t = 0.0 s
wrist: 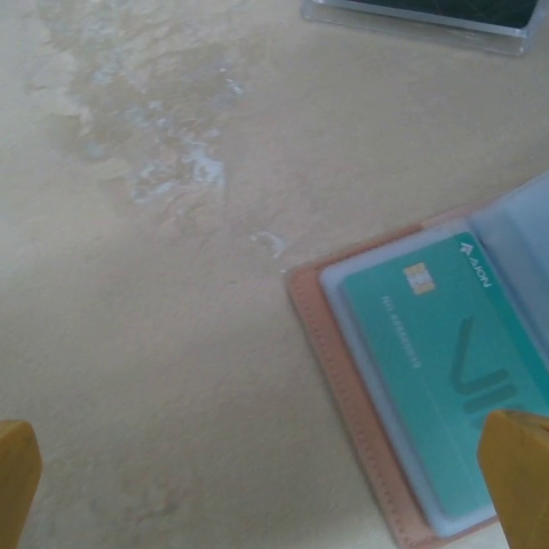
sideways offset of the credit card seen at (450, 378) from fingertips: Right 6.8 centimetres.
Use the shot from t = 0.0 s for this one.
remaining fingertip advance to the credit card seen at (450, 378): 5.3 centimetres.
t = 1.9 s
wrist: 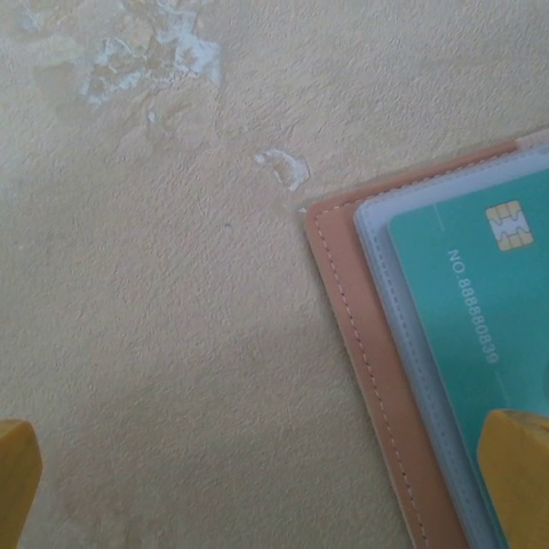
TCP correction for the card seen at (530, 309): Right 6.4 centimetres, up 1.9 centimetres.
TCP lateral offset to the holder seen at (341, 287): Right 2.2 centimetres.
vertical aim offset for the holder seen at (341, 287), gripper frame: Up 1.8 centimetres.
